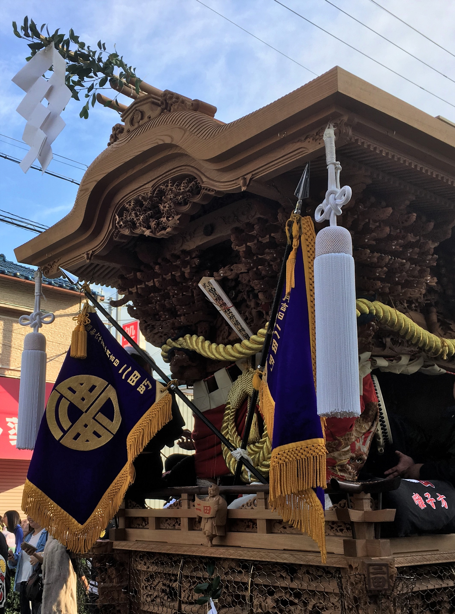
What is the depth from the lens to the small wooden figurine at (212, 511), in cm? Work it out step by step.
Opposite edges: (195, 494), (212, 546)
Physical size across the line of sight ≈ 29.3 cm
Size in pixels = √((212 - 195)² + (546 - 494)²) = 55 px
Focal length ≈ 600 px
Distance = focal length × physical size / size in pixels = 600 × 29.3 / 55 = 319.6 cm
